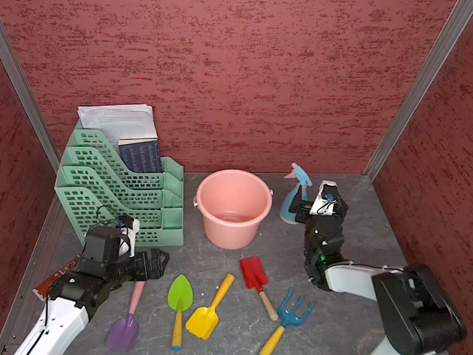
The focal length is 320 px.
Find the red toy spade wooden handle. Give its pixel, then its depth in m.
(256, 277), 0.962 m
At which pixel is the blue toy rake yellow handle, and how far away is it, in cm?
(288, 319), 89.4 cm
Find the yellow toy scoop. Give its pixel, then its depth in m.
(202, 322), 0.869 m
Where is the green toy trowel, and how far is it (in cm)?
(180, 291), 92.7 cm
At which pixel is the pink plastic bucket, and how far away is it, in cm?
(232, 204), 106.8 cm
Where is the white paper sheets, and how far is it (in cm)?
(129, 122), 103.0 cm
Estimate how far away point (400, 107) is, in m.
1.035
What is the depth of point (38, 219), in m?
1.097
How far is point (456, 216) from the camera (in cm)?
85.4
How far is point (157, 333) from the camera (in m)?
0.860
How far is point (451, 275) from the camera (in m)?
0.868
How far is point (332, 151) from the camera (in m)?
1.191
